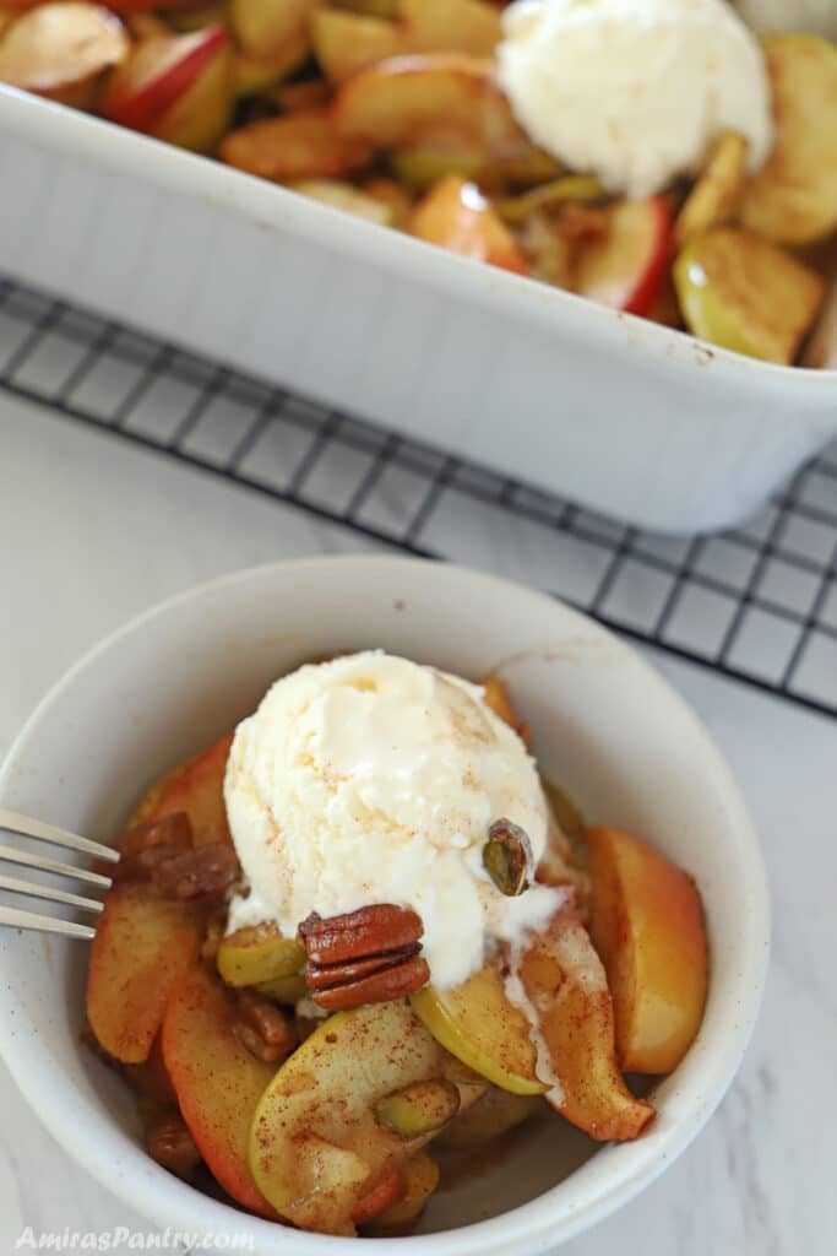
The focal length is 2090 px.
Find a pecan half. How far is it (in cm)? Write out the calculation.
Position in the image: (364, 956)
Edges: (305, 970), (419, 945)
Apparent size = sqrt((419 - 305)^2 + (970 - 945)^2) = 117 px
True size: about 2.2 cm
Depth = focal length * true size / apparent size = 2090 * 2.2 / 117 = 39.3 cm
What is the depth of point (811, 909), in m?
0.464
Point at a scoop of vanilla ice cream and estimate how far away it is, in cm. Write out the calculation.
Position in the image: (382, 805)
Edges: (240, 725), (556, 903)
Apparent size = sqrt((556 - 240)^2 + (903 - 725)^2) = 363 px
True size: about 7.0 cm
Depth = focal length * true size / apparent size = 2090 * 7.0 / 363 = 40.3 cm
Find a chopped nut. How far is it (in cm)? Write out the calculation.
Position in the image: (197, 872)
Edges: (152, 883), (238, 861)
Apparent size = sqrt((238 - 152)^2 + (883 - 861)^2) = 89 px
True size: about 1.7 cm
Depth = focal length * true size / apparent size = 2090 * 1.7 / 89 = 39.9 cm
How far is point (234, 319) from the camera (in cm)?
50.0
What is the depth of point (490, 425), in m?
0.494
